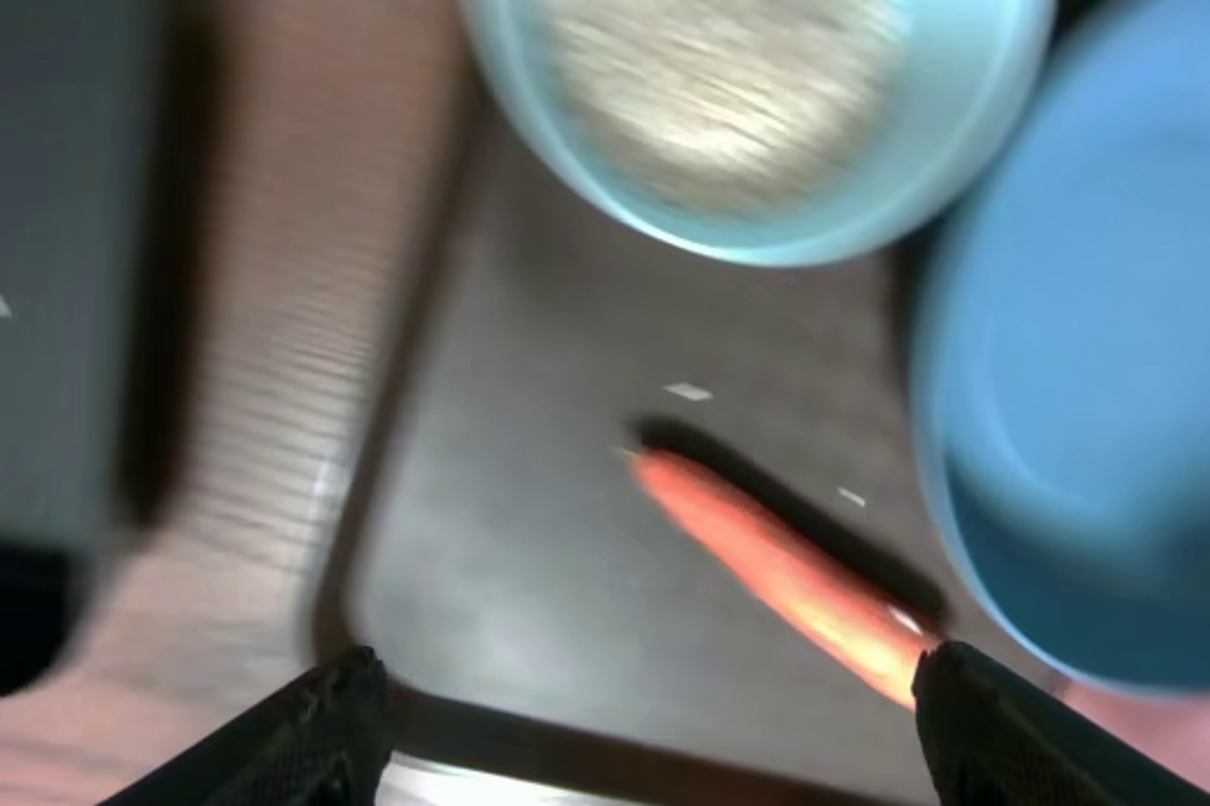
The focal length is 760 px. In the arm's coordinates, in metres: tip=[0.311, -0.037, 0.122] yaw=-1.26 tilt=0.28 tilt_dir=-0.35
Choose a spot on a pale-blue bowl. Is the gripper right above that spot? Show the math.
Pale-blue bowl: pixel (963, 79)
Where the gripper would land: (569, 430)
Gap right in the image ≈ 0.090 m
Gap up in the image ≈ 0.092 m
Image right, in the arm's axes = (cos(yaw), sin(yaw)) = (cos(-1.26), sin(-1.26)) = (0.306, -0.952)
Image up, in the arm's axes = (-sin(yaw), cos(yaw)) = (0.952, 0.306)
Move = gap right × image right + gap up × image up = 0.090 × (0.306, -0.952) + 0.092 × (0.952, 0.306) = (0.115, -0.058) m
Goal = tip + move = (0.311, -0.037) + (0.115, -0.058) = (0.426, -0.095) m
Length of the move = √(0.115² + (-0.058)²) = 0.129 m
Lined up (within 0.02 m)? 0.129 ≥ 0.02, so no
